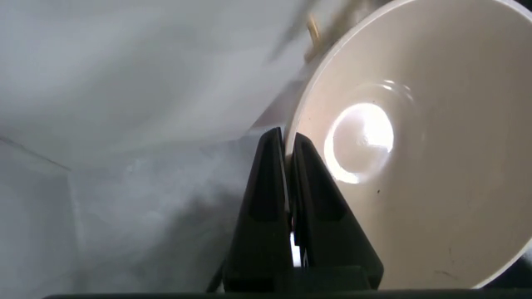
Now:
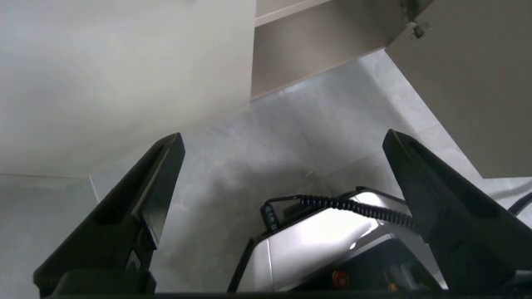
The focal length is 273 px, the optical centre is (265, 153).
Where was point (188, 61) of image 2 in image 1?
[233, 95]
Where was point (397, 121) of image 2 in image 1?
hidden
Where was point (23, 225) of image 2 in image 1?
[25, 205]
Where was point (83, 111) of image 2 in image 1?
[139, 115]
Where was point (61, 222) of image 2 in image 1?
[48, 210]
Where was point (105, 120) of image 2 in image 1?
[144, 125]
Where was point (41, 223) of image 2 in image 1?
[36, 206]
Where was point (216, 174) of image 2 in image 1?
[196, 190]
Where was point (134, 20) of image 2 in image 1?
[227, 66]
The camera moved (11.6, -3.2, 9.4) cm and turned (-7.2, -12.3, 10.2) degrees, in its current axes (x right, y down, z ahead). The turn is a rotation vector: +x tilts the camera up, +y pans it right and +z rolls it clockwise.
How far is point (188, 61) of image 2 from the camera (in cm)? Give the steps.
Match in image 1: (233, 95)
Lens distortion: small
Corrected for the turn = (233, 95) rotated by (7.2, 12.3, -10.2) degrees = (278, 60)
Disparity in x = 278 − 188 = 90 px
Pixels from centre = 278 − 265 = 13 px
Depth = (focal length × move right − pixels from centre × move ahead) / disparity = (273 × 11.6 − 13 × 9.4) / 90 = (3166.8 − 122.2) / 90 = 3044.6 / 90 = 33.8 cm
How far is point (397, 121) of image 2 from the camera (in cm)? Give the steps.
Match in image 1: hidden, so can't triangulate
Depth by eye ≈ 79.3 cm
